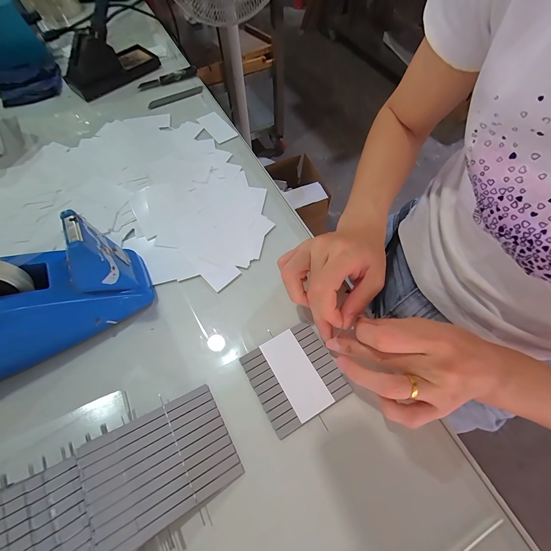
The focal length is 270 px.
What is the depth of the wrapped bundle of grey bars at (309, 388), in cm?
25.1
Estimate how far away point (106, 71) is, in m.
0.45
